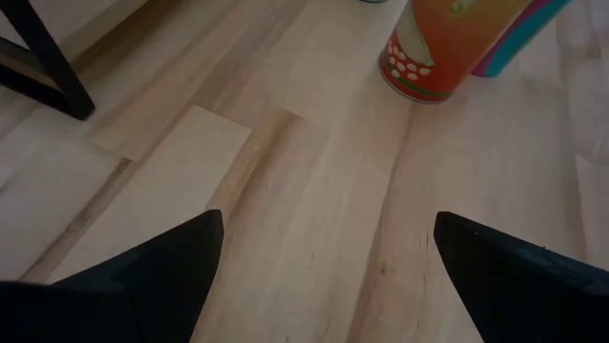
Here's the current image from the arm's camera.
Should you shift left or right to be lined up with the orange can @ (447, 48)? right
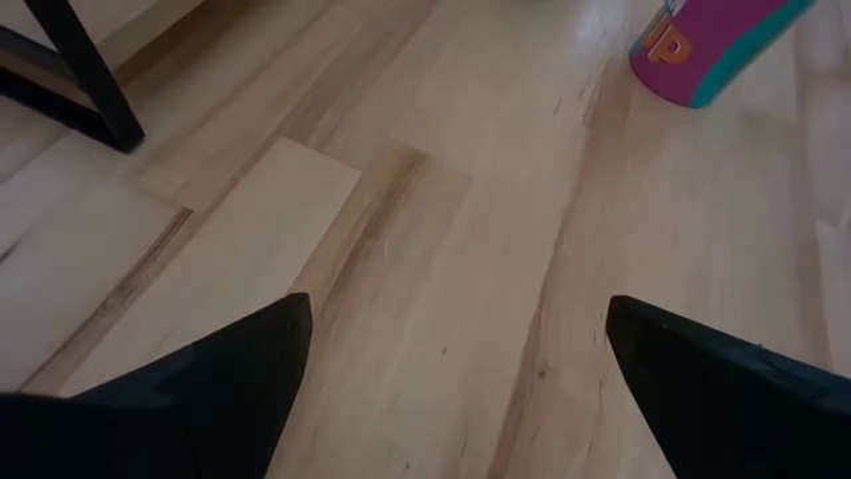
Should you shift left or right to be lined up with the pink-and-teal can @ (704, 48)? right
